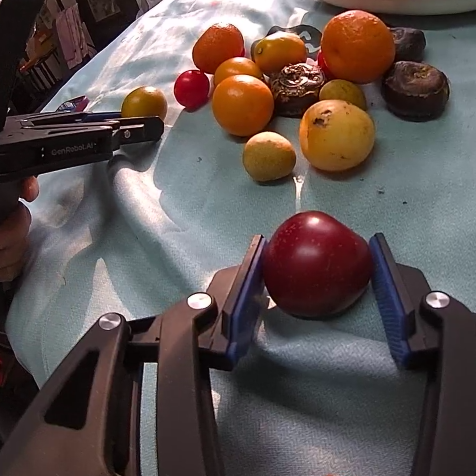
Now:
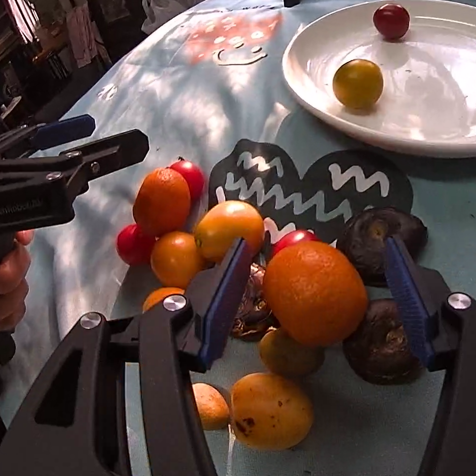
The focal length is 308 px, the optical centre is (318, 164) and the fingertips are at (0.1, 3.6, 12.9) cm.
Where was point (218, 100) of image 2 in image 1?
[244, 17]
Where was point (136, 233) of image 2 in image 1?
[195, 74]
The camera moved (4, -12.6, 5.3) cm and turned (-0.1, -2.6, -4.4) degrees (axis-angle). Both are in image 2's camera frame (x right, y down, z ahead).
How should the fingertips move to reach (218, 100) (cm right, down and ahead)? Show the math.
In image 1: (244, 17)
Lens distortion: too large to triangulate
Depth ≈ 29.5 cm
Right of the camera ≈ -10.1 cm
Down from the camera ≈ -6.5 cm
From the fingertips = (right, down, depth) − fingertips = (-10.1, -6.5, 29.5) − (0.1, 3.6, 12.9) = (-10.2, -10.1, 16.6) cm
Between the fingers? no
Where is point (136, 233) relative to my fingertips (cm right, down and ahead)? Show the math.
In image 1: (195, 74)
Lens distortion: too large to triangulate
Depth ≈ 17.5 cm
Right of the camera ≈ -12.1 cm
Down from the camera ≈ 4.6 cm
From the fingertips = (right, down, depth) − fingertips = (-12.1, 4.6, 17.5) − (0.1, 3.6, 12.9) = (-12.2, 1.0, 4.6) cm
Between the fingers? no
